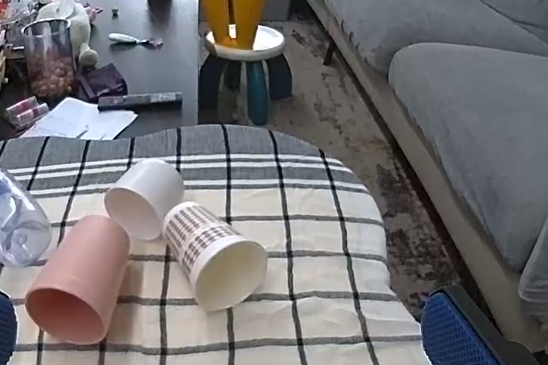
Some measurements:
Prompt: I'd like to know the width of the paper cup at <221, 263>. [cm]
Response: 5.9

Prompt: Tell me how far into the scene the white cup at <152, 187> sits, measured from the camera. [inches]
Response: 18.5

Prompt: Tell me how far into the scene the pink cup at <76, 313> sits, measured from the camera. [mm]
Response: 391

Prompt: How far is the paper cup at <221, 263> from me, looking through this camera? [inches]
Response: 15.7

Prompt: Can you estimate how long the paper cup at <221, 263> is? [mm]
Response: 101

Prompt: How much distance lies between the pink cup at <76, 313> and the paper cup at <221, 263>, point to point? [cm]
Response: 13.2

